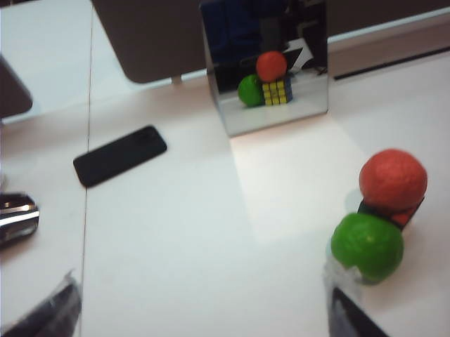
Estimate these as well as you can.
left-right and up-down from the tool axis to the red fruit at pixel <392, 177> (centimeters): 18.4 right, 9.9 down
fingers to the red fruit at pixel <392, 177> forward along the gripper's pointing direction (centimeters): 24.1
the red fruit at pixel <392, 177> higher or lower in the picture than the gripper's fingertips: higher
